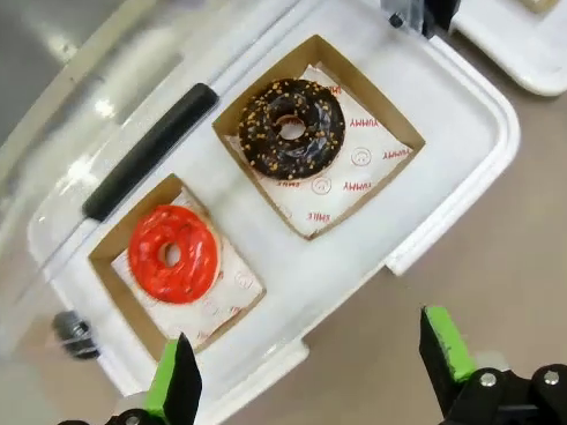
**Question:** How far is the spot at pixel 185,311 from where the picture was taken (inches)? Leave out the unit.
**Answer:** 15.1

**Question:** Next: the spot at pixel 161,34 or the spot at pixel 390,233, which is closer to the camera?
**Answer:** spot at pixel 161,34

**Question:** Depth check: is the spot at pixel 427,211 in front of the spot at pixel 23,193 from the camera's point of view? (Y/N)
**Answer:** N

